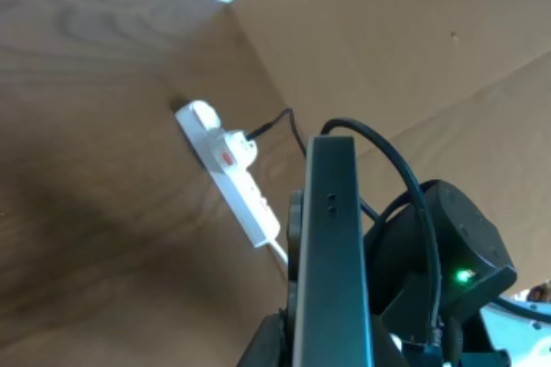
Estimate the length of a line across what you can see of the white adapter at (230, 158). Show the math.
Actual span ≈ 21.0 cm
Edges: (195, 101), (277, 232)
Span in the image = √((277 − 195)² + (232 − 101)²) = 155 px
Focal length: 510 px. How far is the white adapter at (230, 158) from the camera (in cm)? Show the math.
Distance from the camera = focal length × actual span / span in the image = 510 × 21.0 / 155 = 69.1 cm
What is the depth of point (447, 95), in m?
0.995
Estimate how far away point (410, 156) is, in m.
1.029
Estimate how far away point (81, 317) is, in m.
0.391
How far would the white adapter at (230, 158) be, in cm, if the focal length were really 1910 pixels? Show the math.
Distance from the camera = focal length × actual span / span in the image = 1910 × 21.0 / 155 = 258.8 cm
